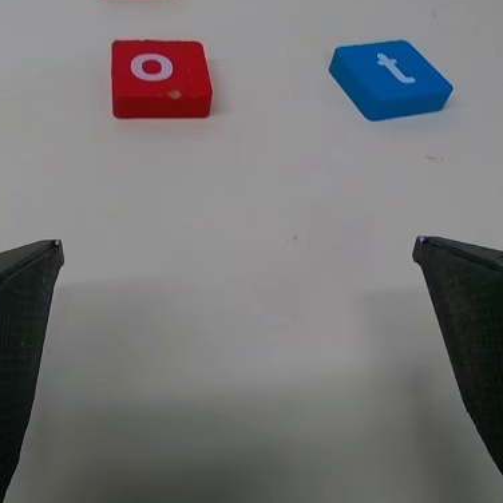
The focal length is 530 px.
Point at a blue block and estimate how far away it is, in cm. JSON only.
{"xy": [387, 79], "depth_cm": 18.5}
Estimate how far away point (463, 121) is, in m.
0.192
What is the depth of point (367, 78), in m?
0.185
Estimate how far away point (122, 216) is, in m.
0.150
